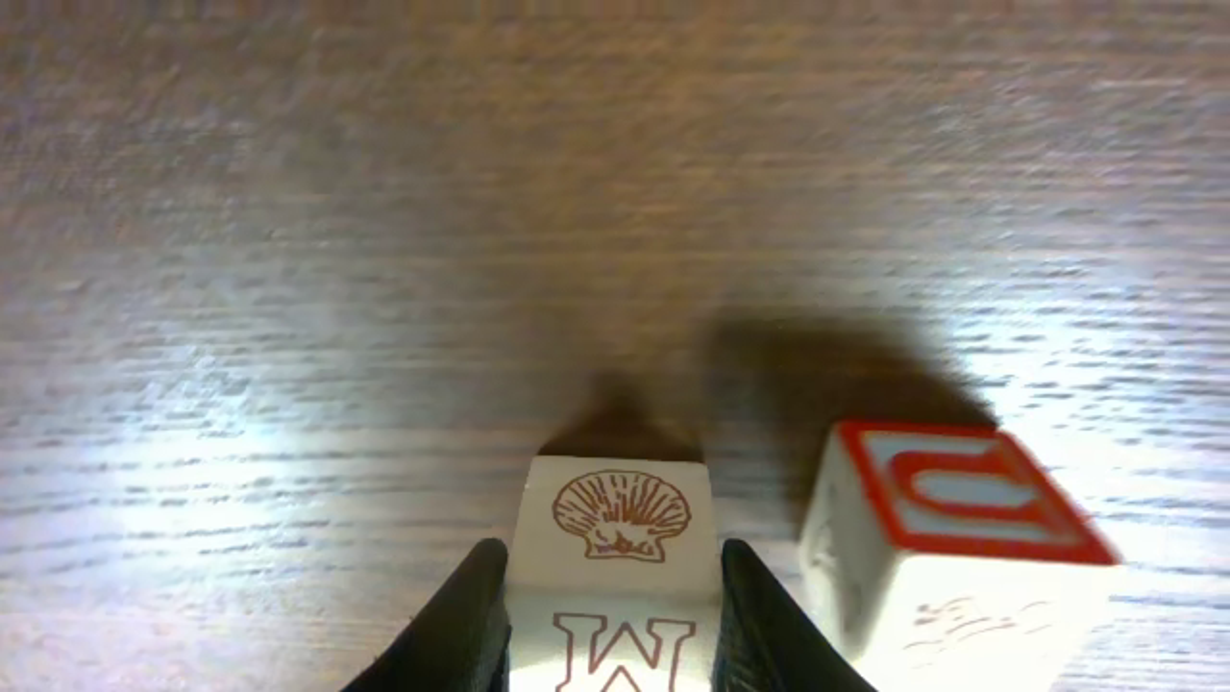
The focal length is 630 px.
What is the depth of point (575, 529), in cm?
8.9
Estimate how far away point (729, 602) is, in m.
0.080
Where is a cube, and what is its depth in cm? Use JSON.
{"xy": [958, 564], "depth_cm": 7.8}
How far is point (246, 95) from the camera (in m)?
0.084
